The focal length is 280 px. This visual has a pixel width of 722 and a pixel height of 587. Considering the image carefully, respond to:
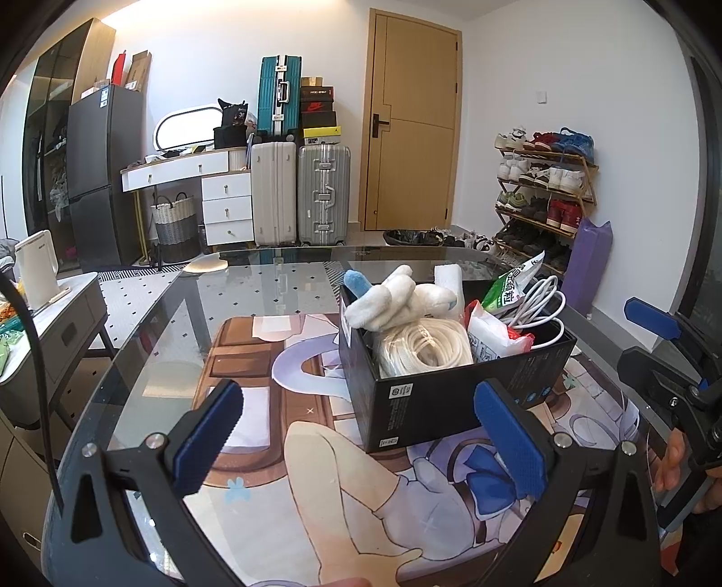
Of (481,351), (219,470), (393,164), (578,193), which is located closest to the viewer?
(219,470)

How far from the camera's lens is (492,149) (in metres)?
1.870

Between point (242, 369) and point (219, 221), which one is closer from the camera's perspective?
point (242, 369)

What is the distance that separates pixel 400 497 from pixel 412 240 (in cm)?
130.9

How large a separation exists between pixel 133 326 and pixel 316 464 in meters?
1.311

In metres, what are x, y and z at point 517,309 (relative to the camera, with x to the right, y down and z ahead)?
(0.127, 0.008, 0.197)

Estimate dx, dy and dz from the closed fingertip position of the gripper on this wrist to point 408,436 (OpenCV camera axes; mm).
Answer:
(33, 58, 40)

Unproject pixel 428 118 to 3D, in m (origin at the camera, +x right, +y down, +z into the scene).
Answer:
(0.616, -1.639, 2.063)

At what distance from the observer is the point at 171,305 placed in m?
0.339

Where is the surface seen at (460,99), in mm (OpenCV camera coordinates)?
(956, -1916, 2006)

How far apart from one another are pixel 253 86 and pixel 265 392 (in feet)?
7.490

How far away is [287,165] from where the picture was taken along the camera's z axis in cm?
158.2

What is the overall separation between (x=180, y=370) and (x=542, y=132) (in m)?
2.184

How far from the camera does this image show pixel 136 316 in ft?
3.457

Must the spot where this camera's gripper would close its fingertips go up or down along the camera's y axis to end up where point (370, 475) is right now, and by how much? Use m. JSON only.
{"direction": "down", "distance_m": 0.080}

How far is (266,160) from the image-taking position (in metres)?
1.531

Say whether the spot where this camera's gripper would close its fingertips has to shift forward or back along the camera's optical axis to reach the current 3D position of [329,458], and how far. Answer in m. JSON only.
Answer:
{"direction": "forward", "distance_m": 0.036}

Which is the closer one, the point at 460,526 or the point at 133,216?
the point at 460,526

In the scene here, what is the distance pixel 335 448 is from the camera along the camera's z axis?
174 millimetres

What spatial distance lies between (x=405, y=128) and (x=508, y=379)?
2.480 meters

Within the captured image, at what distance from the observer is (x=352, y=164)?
213.6cm

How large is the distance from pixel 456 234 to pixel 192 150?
2.238m

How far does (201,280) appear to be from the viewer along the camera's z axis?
42.4 cm

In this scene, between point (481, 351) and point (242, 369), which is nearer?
point (481, 351)

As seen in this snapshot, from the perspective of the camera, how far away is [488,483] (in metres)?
0.145

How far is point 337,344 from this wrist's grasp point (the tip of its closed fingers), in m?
0.155

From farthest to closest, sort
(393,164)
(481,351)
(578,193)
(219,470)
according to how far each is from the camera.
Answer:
1. (393,164)
2. (578,193)
3. (481,351)
4. (219,470)
